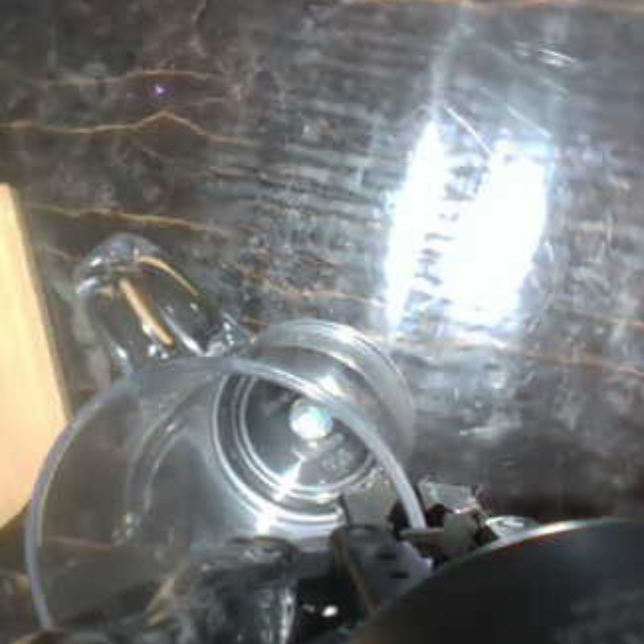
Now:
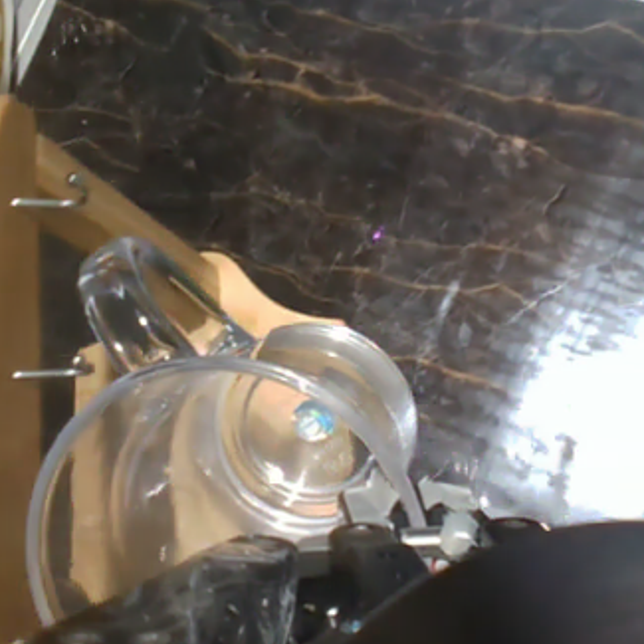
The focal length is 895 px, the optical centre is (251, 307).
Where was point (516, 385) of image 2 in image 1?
[196, 216]
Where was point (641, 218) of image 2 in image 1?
[289, 13]
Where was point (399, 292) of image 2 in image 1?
[64, 141]
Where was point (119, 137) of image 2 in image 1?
out of view
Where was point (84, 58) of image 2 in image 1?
out of view
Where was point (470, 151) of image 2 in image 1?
out of view
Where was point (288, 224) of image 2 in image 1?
out of view
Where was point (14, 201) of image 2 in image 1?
out of view
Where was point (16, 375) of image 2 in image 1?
out of view
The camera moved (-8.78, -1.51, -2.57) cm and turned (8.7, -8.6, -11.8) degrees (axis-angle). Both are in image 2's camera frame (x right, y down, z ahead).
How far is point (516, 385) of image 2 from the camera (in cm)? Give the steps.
In image 1: (196, 216)
Lens distortion: small
Without the rotation = (196, 216) rotated by (-8.7, 8.6, 11.8) degrees = (336, 356)
Shift in x = 336 - 516 = -180 px
Pixels from centre = 336 - 251 = 85 px
Depth = (focal length * move right - pixels from centre * move ahead) / shift = (895 * (-8.78) - 85 * (-2.57)) / (-180) = (-7858.1 - (-218.45)) / (-180) = -7639.65 / (-180) = 42.4 cm
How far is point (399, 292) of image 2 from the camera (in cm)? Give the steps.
In image 1: (64, 141)
Lens distortion: small
Without the rotation = (64, 141) rotated by (-8.7, 8.6, 11.8) degrees = (225, 260)
Shift in x = 225 - 399 = -174 px
Pixels from centre = 225 - 251 = -26 px
Depth = (focal length * move right - pixels from centre * move ahead) / shift = (895 * (-8.78) - (-26) * (-2.57)) / (-174) = (-7858.1 - 66.82) / (-174) = -7924.92 / (-174) = 45.5 cm
